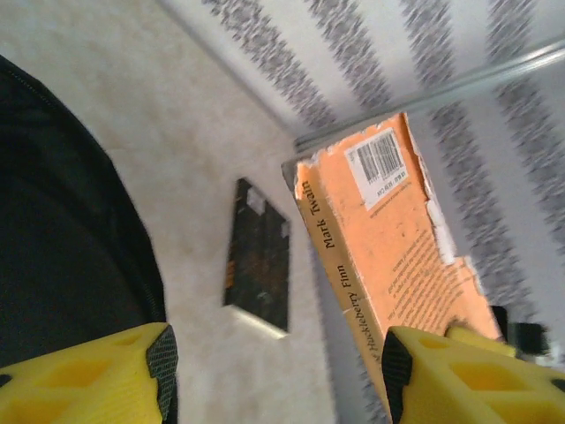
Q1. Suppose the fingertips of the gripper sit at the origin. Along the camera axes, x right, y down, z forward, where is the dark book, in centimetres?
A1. (-2.8, 3.3, 41.4)

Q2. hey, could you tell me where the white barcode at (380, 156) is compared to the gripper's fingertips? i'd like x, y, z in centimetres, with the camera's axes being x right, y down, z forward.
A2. (5.5, -6.6, 9.4)

